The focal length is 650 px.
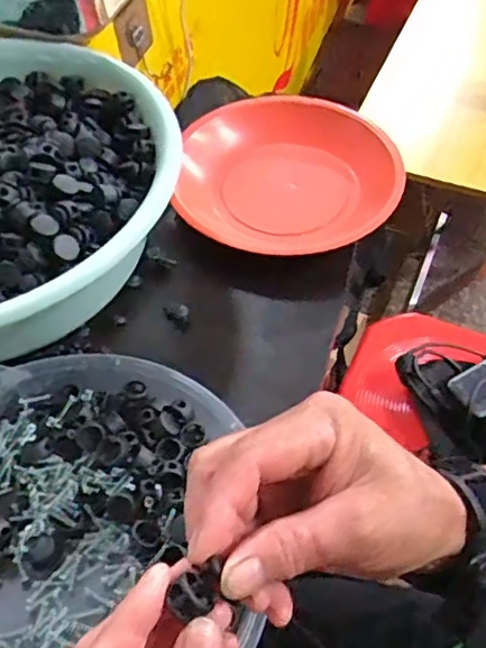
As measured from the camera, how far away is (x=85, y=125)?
0.495 meters

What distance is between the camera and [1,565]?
37.5 cm

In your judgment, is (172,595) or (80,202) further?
(80,202)

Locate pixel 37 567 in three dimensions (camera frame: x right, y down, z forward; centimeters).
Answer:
(-11.5, 13.7, 37.5)

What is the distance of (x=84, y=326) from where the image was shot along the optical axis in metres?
0.477

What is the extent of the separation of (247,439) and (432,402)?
510 mm

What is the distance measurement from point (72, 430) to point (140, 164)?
0.192 m

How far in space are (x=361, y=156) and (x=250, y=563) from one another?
418 mm

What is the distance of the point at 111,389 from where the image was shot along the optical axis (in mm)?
433

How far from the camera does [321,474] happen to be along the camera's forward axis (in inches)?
10.19

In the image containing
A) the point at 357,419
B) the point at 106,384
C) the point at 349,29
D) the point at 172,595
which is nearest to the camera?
the point at 172,595

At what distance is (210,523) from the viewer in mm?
238

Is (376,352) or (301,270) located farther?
(376,352)

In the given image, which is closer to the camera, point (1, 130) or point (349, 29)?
point (1, 130)

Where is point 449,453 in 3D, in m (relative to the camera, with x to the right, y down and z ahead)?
(0.225, 0.141, 0.691)

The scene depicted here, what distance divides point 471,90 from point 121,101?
28.21 inches

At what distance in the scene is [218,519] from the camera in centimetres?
23.9

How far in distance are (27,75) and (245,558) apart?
1.493 feet

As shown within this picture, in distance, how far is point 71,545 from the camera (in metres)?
0.378

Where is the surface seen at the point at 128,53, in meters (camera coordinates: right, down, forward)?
(-0.111, -0.264, 0.642)

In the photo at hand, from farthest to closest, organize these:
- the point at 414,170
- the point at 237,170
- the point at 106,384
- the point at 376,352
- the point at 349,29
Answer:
the point at 349,29, the point at 414,170, the point at 376,352, the point at 237,170, the point at 106,384

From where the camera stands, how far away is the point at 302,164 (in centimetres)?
58.9

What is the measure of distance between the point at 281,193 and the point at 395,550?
38.0 centimetres
